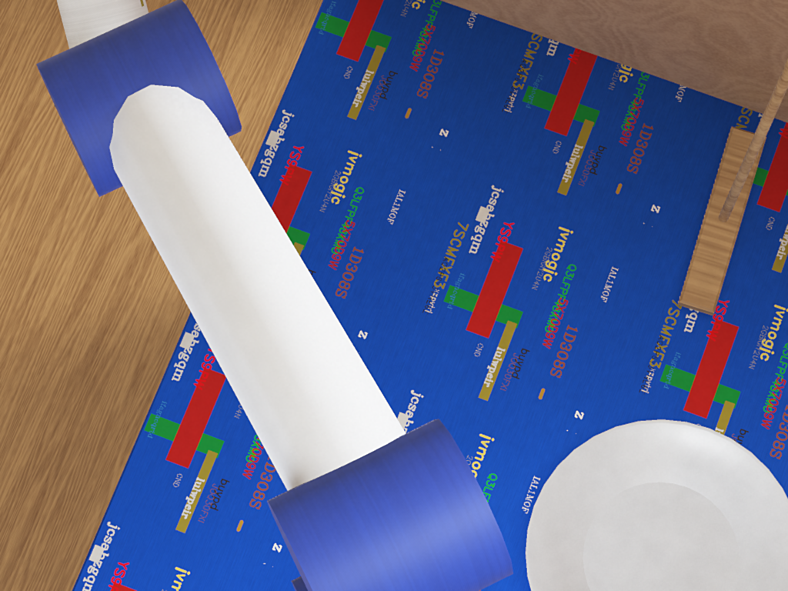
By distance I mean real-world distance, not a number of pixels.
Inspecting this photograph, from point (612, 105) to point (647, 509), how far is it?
0.34 m

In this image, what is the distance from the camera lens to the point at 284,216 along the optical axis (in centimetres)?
182.0

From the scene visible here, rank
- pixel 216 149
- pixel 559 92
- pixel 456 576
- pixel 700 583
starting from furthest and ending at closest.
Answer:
1. pixel 559 92
2. pixel 700 583
3. pixel 216 149
4. pixel 456 576

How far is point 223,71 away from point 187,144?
1469mm

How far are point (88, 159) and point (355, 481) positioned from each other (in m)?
0.35

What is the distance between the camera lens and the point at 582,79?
1.85 meters

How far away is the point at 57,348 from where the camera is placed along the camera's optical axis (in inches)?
107.52

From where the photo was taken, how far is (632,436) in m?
1.75

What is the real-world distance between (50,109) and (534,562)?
131.1 cm

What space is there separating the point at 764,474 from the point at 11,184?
1.34m

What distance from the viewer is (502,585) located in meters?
1.74

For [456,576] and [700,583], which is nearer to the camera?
[456,576]

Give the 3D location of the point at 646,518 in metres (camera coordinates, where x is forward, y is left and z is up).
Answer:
(1.745, -0.201, -0.177)

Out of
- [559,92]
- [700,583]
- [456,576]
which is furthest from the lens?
[559,92]

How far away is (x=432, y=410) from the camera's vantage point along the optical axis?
1.77 meters

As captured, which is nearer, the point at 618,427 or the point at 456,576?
the point at 456,576

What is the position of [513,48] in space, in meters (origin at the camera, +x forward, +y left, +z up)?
(1.860, -0.101, 0.210)

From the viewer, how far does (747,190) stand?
1.81 meters

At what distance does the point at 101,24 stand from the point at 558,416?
1.570ft

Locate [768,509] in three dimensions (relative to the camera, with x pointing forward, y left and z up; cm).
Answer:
(173.2, -29.5, -16.9)

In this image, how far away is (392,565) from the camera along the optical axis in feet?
3.84

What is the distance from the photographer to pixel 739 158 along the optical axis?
181.9 cm

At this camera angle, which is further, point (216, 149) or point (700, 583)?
point (700, 583)
